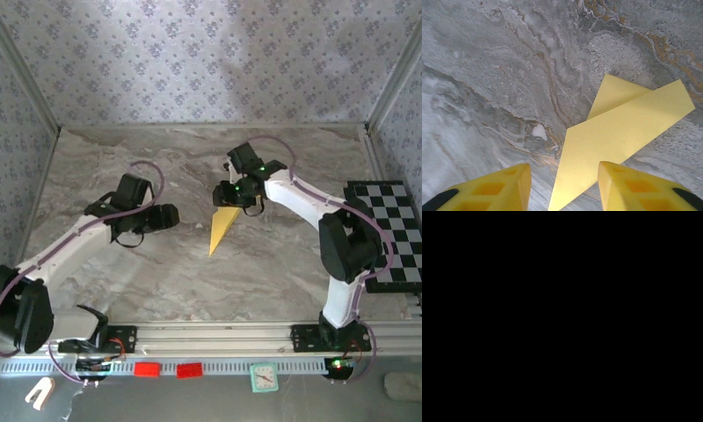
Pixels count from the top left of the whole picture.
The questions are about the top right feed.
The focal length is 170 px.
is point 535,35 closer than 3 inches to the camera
No

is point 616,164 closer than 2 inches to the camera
No

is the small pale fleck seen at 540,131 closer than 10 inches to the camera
Yes

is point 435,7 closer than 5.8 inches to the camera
No

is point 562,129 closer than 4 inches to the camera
No

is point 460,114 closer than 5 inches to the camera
No

